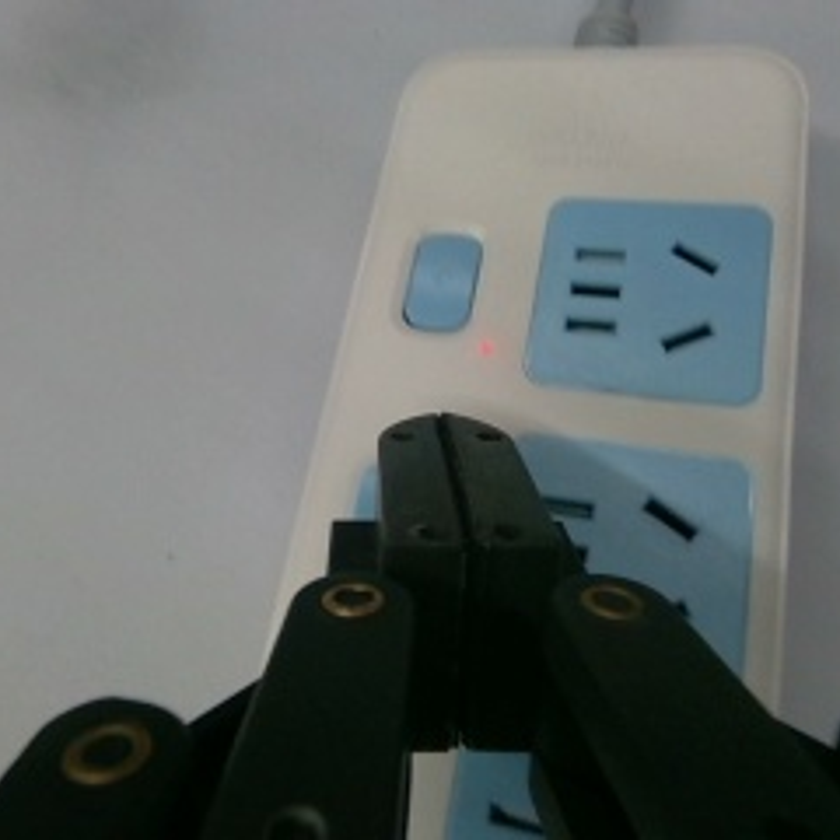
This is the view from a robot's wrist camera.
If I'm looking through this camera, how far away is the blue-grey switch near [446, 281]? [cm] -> 12.7 cm.
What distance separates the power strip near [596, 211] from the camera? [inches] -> 4.9 in.
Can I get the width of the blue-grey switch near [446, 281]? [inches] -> 0.4 in.
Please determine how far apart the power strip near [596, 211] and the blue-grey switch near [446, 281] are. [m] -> 0.027 m.
